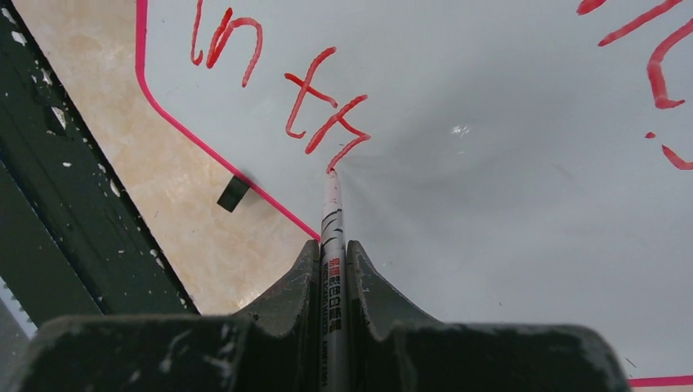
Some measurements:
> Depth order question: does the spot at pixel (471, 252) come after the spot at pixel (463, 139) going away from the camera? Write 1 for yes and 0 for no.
1
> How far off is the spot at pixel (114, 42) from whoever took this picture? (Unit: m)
Approximately 0.259 metres.
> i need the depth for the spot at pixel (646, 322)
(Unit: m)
Approximately 0.173 metres.
